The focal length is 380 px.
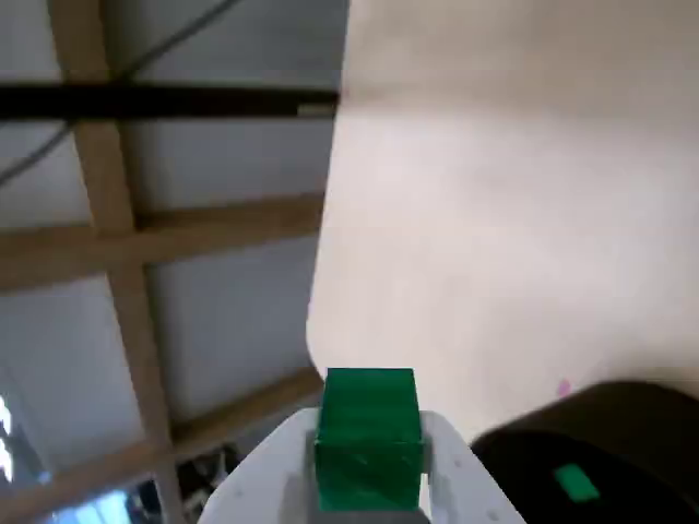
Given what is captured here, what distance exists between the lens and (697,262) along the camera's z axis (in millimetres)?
156
